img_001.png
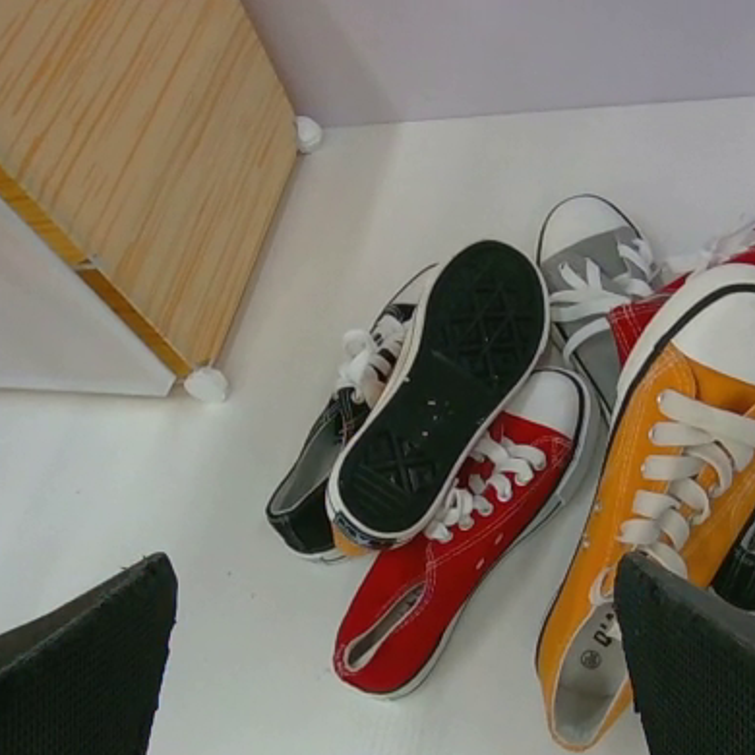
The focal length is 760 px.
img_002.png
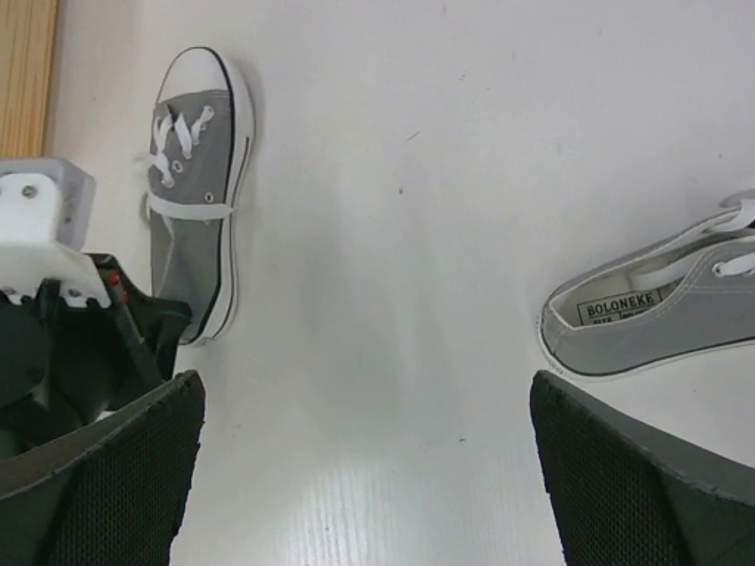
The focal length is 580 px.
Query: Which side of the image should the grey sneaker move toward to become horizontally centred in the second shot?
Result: Right
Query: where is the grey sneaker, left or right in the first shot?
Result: Right
